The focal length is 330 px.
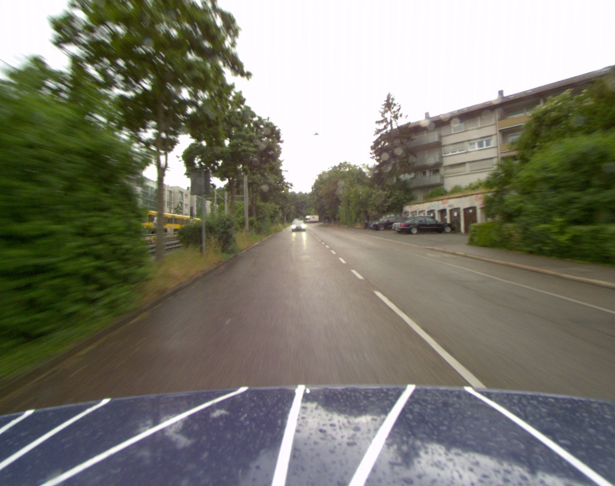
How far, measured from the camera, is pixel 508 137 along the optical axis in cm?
3967

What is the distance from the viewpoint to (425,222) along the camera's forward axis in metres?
27.8

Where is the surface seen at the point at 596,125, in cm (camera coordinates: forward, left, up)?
(1862, -1667, 679)

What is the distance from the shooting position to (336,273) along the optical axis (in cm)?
1010

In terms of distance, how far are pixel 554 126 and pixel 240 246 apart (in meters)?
24.4

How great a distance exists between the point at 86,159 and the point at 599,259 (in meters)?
12.1

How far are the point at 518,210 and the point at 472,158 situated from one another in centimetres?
3363

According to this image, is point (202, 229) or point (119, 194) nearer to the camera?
point (119, 194)

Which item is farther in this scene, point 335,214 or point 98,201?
point 335,214

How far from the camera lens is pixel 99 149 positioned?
4.12m

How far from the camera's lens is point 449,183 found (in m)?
43.5

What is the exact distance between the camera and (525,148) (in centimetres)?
2433

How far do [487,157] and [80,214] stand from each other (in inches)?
1782

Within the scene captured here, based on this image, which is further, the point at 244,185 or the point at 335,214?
the point at 335,214

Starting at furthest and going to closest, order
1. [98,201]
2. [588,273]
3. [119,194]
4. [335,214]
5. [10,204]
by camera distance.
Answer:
[335,214] > [588,273] > [119,194] > [98,201] > [10,204]

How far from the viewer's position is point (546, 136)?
23.0 m

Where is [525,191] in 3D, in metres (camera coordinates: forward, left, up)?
(12.53, -8.39, 2.02)

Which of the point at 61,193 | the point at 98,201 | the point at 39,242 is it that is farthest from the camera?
the point at 98,201

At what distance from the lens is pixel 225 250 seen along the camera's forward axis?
13.5 m

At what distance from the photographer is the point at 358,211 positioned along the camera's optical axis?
156ft

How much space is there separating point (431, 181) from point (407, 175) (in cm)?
506

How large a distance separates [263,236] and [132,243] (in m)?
22.2

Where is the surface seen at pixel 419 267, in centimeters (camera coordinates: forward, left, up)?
(1116, -381, -79)
